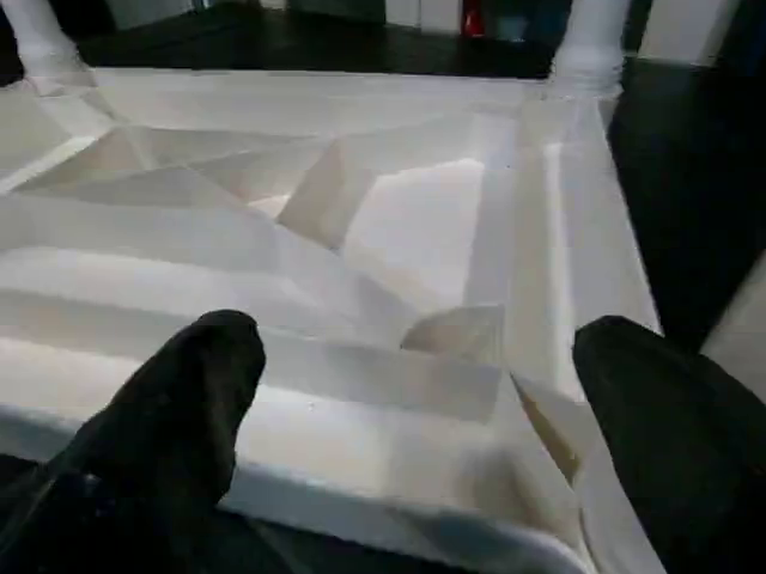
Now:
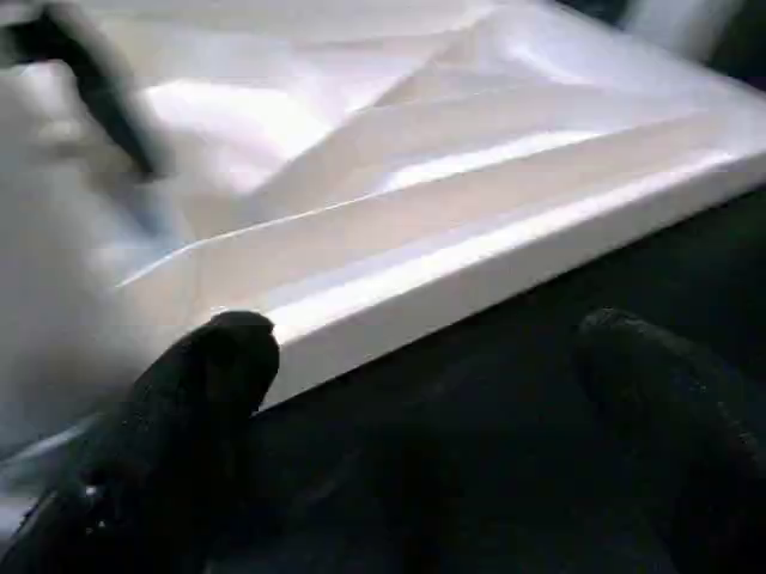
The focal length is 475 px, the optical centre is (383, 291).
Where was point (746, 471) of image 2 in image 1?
on the gripper
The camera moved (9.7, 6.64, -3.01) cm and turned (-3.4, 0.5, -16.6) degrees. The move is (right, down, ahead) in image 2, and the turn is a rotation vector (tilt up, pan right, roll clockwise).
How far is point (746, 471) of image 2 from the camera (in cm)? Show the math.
In image 1: it moves with the camera, so can't triangulate
Estimated depth ≈ 6.0 cm
